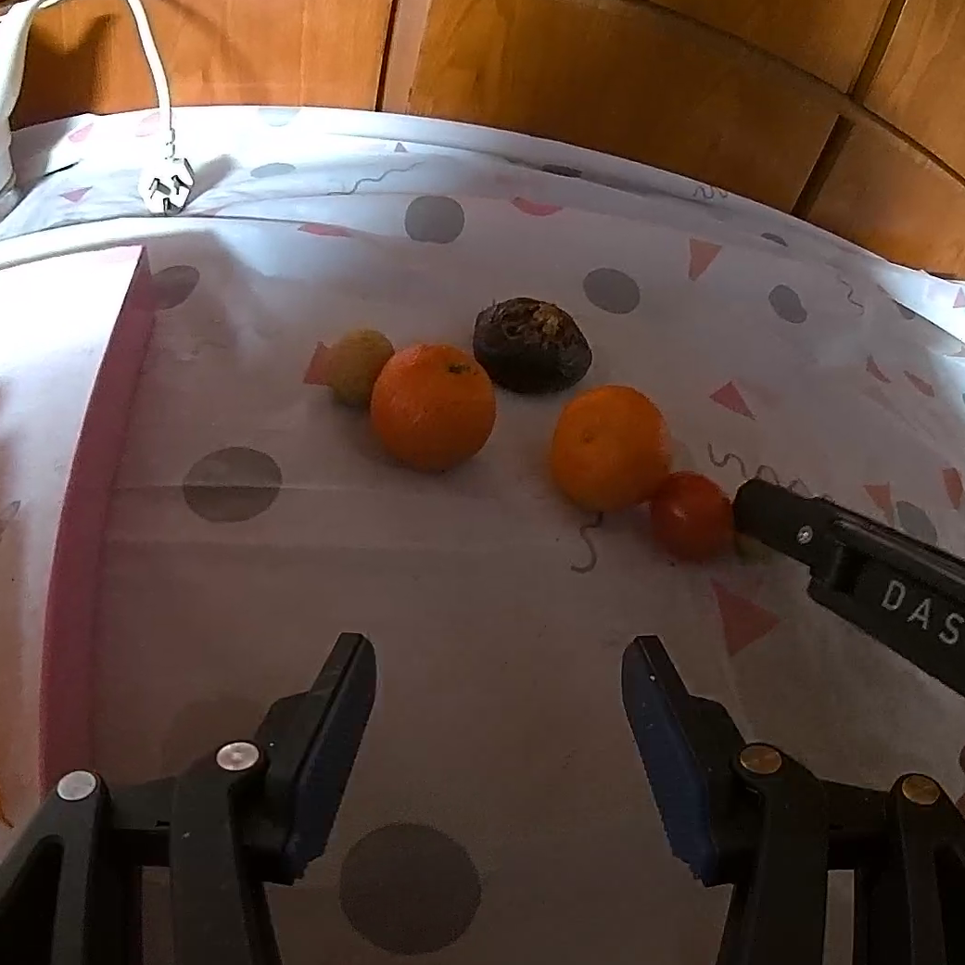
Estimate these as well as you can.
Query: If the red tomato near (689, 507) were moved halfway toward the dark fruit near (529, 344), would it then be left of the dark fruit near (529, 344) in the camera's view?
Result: no
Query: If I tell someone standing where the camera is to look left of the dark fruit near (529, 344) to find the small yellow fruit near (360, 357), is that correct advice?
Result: yes
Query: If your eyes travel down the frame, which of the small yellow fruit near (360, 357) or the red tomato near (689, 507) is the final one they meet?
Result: the red tomato
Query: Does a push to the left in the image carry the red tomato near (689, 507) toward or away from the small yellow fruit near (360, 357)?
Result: toward
